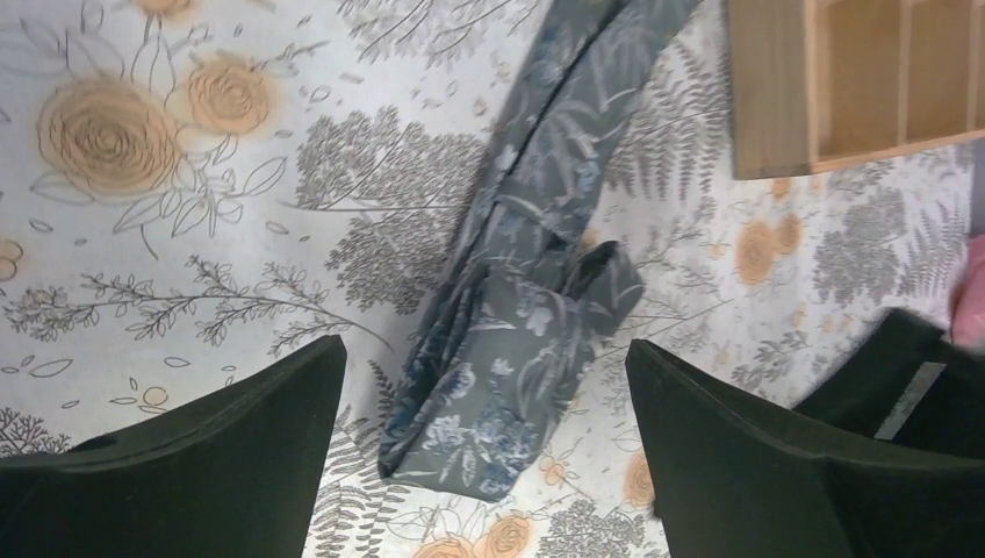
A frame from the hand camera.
I need to move sideways to line up with the flowered cover near (244, 138), and the move is nine centimetres left.
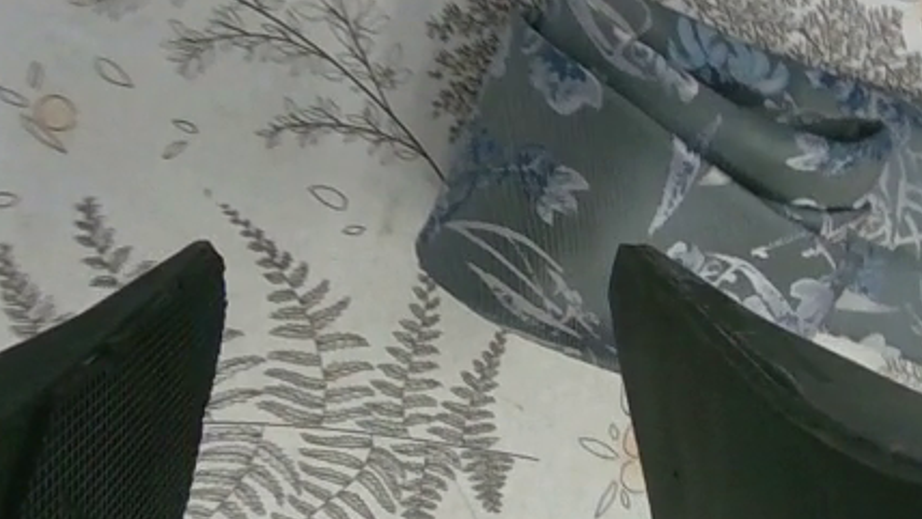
I need to move sideways to line up with the floral cloth near (901, 227), and the move is eleven centimetres right.
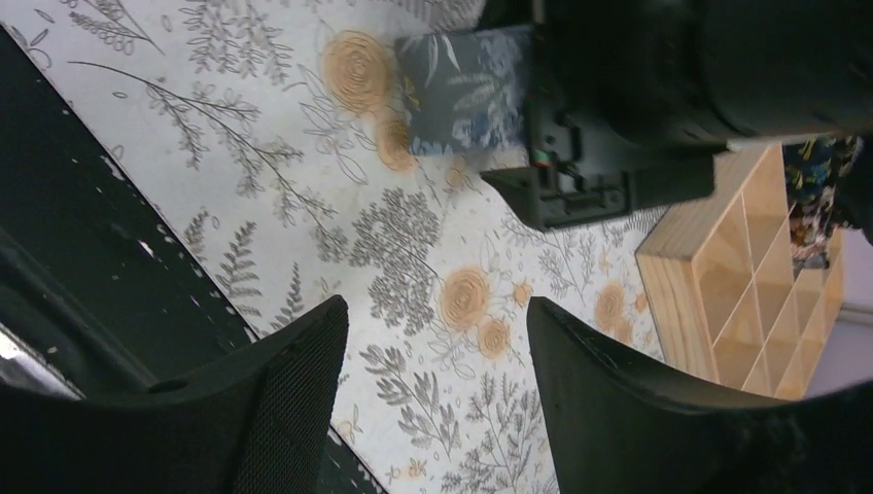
I need to move sideways to line up with the floral cloth near (235, 95), and the move is nine centimetres left.
